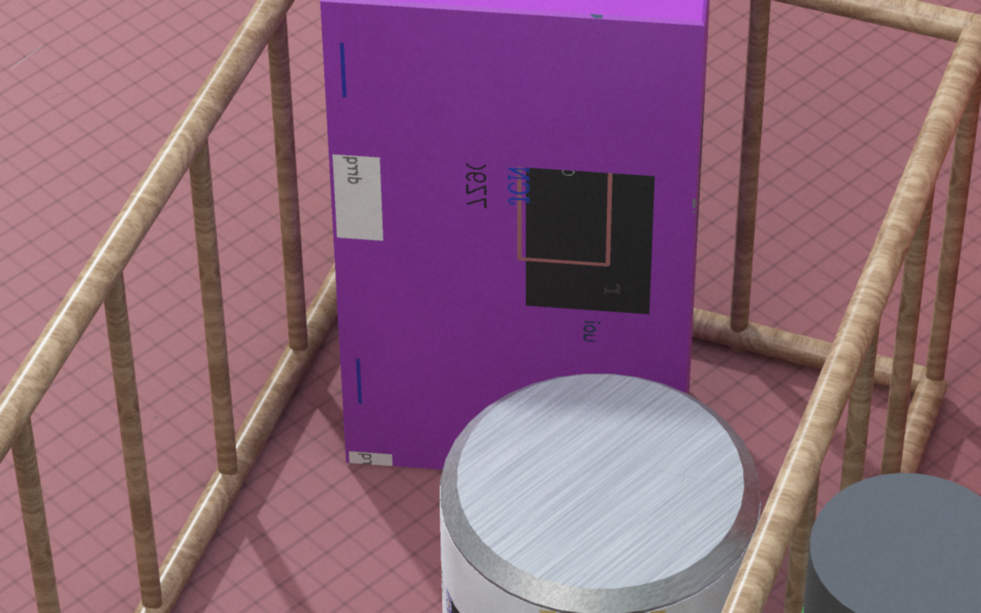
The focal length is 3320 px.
What is the depth value of the box at <507, 203>?
(A) 19.8 inches
(B) 33.0 inches
B
Relative to the camera, is point <436, 539> nearer than point <900, 33>?
(A) Yes
(B) No
A
Say the depth of point <529, 287>.
(A) 17.6 inches
(B) 33.8 inches
(C) 9.1 inches
(D) 64.9 inches
B
What is the distance between point <900, 33> and point <436, 539>, measured point to point?
(A) 4.9 inches
(B) 9.9 inches
B
